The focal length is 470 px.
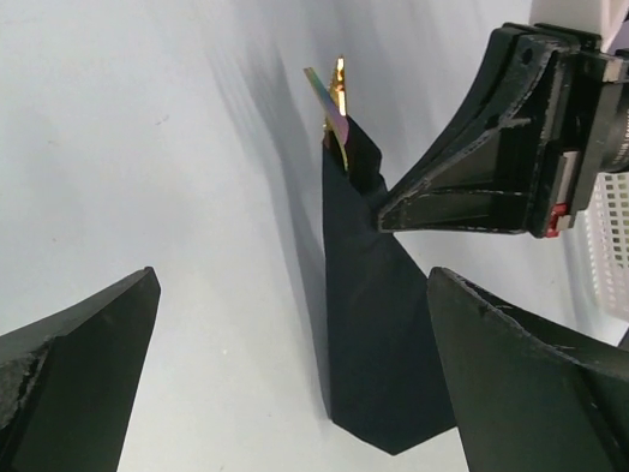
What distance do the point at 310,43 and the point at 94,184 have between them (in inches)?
6.65

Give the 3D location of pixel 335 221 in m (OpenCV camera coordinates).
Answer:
(0.012, -0.009, 0.276)

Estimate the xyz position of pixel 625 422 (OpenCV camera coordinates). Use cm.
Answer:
(4.1, 2.4, 6.3)

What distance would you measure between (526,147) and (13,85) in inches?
9.67

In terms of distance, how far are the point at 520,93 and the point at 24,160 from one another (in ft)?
0.758

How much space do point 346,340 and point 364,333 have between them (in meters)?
0.013

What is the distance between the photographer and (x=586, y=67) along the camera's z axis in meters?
0.217

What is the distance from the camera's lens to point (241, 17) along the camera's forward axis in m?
0.271

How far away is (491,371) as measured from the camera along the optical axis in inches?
4.14

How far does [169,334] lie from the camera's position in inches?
9.43

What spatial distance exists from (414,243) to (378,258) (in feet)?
0.297

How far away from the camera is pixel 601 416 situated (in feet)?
0.223

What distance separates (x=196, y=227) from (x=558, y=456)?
0.204 meters

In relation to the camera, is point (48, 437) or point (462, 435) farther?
point (462, 435)

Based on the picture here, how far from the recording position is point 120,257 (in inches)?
8.82

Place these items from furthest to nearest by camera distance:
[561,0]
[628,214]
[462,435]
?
[628,214]
[561,0]
[462,435]

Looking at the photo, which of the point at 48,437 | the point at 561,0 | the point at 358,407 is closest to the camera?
the point at 48,437

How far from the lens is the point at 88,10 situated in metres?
0.215

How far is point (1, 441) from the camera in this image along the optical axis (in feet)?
0.234

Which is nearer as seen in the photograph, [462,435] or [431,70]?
[462,435]

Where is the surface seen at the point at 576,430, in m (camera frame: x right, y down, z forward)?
(0.041, 0.030, 0.074)

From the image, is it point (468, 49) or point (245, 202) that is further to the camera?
point (468, 49)

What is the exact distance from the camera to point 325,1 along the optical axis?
315 mm
